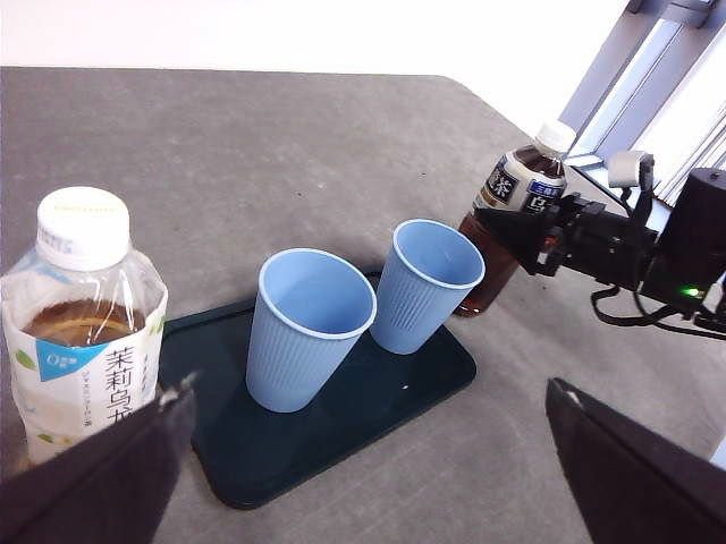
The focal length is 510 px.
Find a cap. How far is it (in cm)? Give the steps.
Location: (82, 220)
Edges: (82, 187), (82, 270)
Span in pixels = 270 - 187 = 83 px
Real span ~ 3.3 cm
Depth = focal length * real span / span in pixels = 510 * 3.3 / 83 = 20.3 cm
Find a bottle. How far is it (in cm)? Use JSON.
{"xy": [84, 299], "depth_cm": 20.1}
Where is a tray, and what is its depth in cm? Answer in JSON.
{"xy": [258, 452], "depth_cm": 37.1}
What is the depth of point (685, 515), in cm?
7.4
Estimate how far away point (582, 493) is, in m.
0.10
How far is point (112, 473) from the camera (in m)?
0.09
